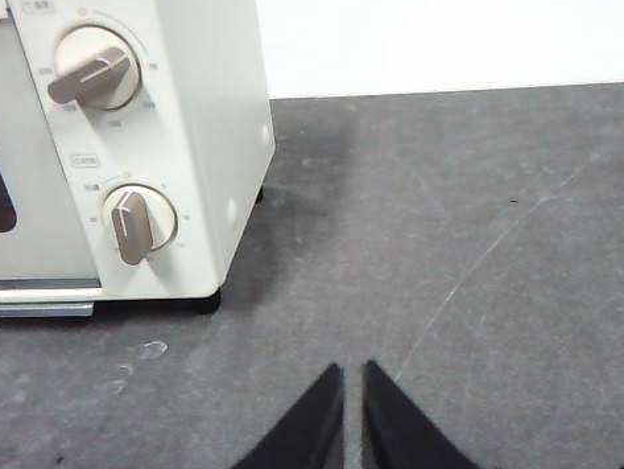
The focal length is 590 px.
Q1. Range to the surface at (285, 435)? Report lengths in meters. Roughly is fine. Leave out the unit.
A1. 0.09

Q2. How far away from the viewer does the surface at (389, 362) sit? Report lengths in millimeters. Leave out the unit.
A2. 311

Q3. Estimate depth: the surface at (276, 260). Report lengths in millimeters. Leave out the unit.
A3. 407

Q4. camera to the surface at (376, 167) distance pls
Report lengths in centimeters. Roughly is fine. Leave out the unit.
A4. 53

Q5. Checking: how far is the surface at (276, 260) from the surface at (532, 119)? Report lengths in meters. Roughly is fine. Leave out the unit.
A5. 0.34

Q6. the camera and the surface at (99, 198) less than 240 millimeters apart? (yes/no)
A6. no

